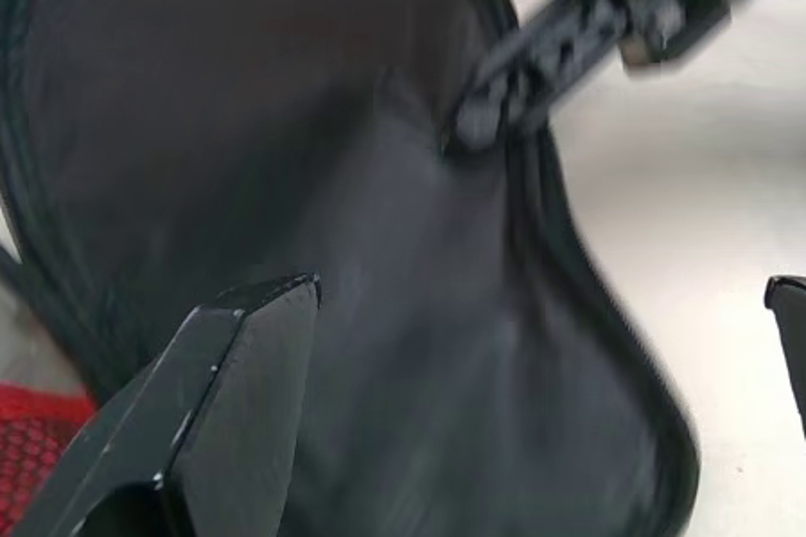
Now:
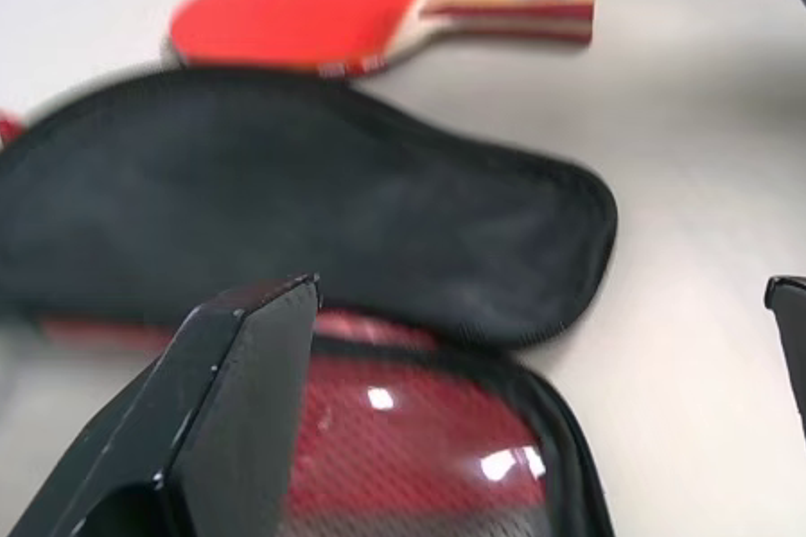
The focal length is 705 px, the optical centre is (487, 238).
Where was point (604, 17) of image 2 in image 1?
out of view
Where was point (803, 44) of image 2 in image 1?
out of view
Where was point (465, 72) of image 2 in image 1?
hidden
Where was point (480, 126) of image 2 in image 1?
hidden
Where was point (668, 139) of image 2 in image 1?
[731, 98]
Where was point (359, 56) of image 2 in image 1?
out of view
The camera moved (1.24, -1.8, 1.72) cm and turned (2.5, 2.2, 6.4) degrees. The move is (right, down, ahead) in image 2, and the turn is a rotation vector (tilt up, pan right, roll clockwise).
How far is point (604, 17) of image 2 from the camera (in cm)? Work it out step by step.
In image 1: out of view, so can't triangulate
Estimated depth ~ 40.4 cm
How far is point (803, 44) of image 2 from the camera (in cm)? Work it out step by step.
In image 1: out of view, so can't triangulate
Estimated depth ~ 37.7 cm
